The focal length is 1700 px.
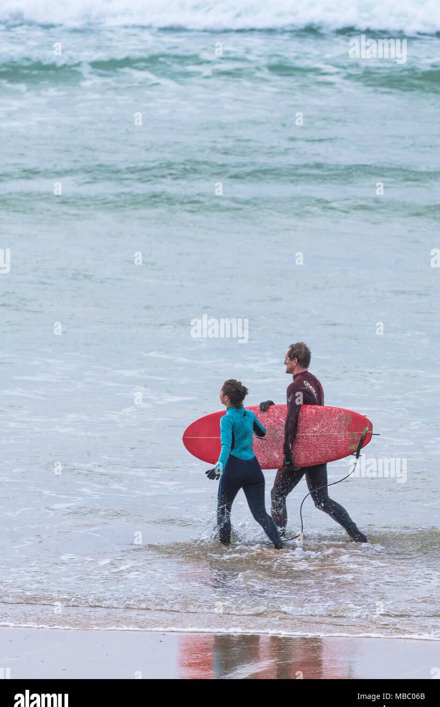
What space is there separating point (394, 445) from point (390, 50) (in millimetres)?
40765

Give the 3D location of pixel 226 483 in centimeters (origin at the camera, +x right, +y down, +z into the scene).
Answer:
(5, 99, 1298)

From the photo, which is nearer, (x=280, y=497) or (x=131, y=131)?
(x=280, y=497)

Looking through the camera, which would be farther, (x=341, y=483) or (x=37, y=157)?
(x=37, y=157)

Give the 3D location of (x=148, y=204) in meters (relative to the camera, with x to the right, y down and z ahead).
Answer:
(-1.74, -3.64, 41.47)

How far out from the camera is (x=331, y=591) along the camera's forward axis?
1165 cm

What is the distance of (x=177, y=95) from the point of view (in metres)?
51.7

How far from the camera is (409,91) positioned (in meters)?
53.5

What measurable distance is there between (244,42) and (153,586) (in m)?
46.5

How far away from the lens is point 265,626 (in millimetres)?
10171

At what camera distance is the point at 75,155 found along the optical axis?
4594cm

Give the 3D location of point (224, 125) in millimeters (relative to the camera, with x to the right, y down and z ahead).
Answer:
(131, -6506, 48627)

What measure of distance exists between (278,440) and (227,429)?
1912mm

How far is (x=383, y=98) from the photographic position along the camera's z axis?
52.2 meters

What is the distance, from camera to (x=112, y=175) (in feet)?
145

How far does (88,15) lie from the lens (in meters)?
58.0

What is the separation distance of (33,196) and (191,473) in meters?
25.3

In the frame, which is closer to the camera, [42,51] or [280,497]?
[280,497]

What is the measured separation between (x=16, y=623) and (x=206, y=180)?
3465 cm

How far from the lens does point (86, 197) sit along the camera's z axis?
4213 cm

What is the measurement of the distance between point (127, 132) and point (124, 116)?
1.65 metres
